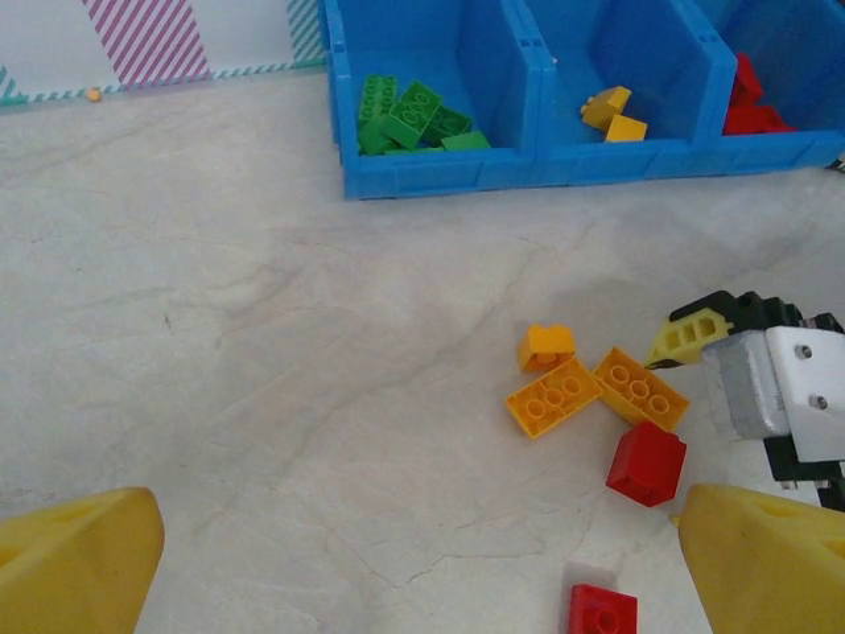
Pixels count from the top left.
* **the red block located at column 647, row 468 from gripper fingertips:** 274 millimetres.
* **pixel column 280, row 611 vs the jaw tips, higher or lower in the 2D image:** Lower.
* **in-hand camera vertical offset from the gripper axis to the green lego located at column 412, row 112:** Up 37 millimetres.
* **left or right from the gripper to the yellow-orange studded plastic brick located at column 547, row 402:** Right.
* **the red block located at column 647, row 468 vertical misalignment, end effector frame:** Down 151 millimetres.
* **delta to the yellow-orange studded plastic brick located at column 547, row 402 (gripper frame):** Right 89 millimetres, down 131 millimetres and forward 221 millimetres.
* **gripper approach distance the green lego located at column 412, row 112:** 400 millimetres.
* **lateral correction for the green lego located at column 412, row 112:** Left 2 millimetres.
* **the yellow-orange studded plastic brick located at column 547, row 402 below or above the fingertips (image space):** Above.
